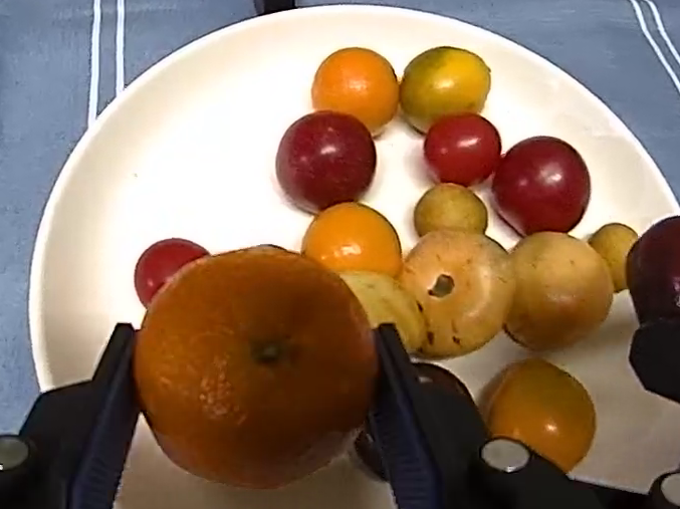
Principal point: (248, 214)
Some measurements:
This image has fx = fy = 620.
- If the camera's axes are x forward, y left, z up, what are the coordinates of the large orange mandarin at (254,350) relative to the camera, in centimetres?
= (9.6, -0.1, -2.8)
